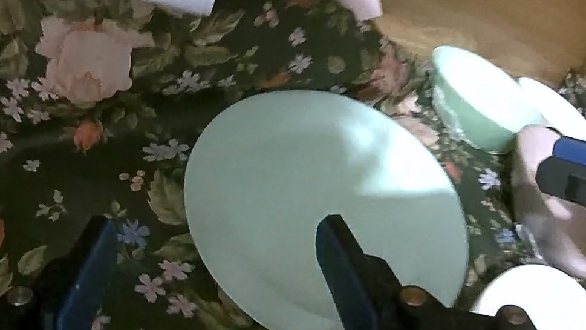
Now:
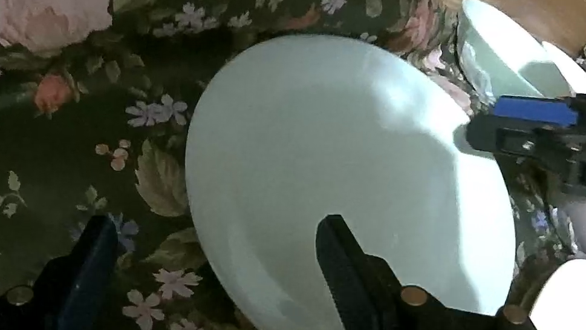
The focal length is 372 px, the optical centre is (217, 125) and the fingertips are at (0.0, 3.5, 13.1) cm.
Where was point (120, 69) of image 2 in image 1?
[138, 118]
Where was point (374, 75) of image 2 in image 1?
[343, 120]
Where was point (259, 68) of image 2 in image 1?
[245, 116]
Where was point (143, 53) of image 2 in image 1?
[155, 106]
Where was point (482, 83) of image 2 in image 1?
[452, 122]
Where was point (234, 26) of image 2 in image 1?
[223, 86]
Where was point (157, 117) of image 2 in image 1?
[165, 154]
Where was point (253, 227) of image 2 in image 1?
[236, 234]
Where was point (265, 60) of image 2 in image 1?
[251, 110]
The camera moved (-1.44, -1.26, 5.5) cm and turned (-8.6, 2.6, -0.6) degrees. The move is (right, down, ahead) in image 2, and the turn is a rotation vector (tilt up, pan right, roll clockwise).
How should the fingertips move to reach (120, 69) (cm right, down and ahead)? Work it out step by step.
Match in image 1: (138, 118)
Lens distortion: small
Without the rotation = (138, 118) rotated by (8.6, -2.6, 0.6) degrees = (119, 60)
Parallax in y = 60 − 69 = -9 px, too small to triangulate
Estimated depth ≈ 17.3 cm
Right of the camera = (x − centre x) × depth / focal length = (120 − 217) × 17.3 / 372 = -4.5 cm
Down from the camera = (y − centre y) × depth / focal length = (69 − 125) × 17.3 / 372 = -2.6 cm
From the fingertips = (right, down, depth) − fingertips = (-4.5, -2.6, 17.3) − (0.0, 3.5, 13.1) = (-4.5, -6.1, 4.2) cm
Would the fingertips close on that exact spot? no
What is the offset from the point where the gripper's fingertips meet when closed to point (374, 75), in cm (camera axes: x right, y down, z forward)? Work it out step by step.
Match in image 1: (343, 120)
Lens distortion: too large to triangulate
Estimated depth ≈ 21.2 cm
Right of the camera ≈ 9.6 cm
Down from the camera ≈ -3.1 cm
From the fingertips = (right, down, depth) − fingertips = (9.6, -3.1, 21.2) − (0.0, 3.5, 13.1) = (9.6, -6.6, 8.1) cm
Would the fingertips close on that exact spot? no
